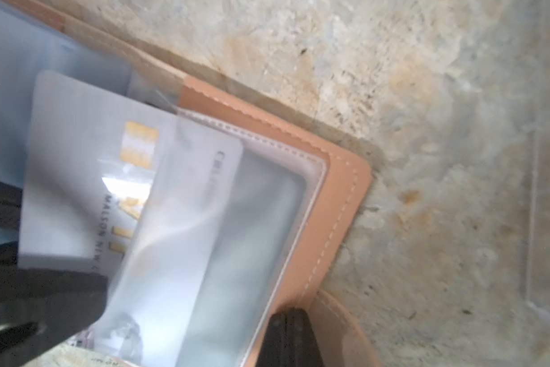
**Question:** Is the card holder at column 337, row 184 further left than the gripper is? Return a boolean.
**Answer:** false

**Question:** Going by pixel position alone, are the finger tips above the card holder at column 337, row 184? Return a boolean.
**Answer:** False.

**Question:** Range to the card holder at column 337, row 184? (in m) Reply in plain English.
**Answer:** 0.090 m, roughly.

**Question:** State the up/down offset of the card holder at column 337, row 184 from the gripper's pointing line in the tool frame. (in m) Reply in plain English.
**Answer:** That's 0.040 m up, gripper frame.

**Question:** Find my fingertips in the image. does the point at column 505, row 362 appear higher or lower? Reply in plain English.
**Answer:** The point at column 505, row 362 is lower in the image.

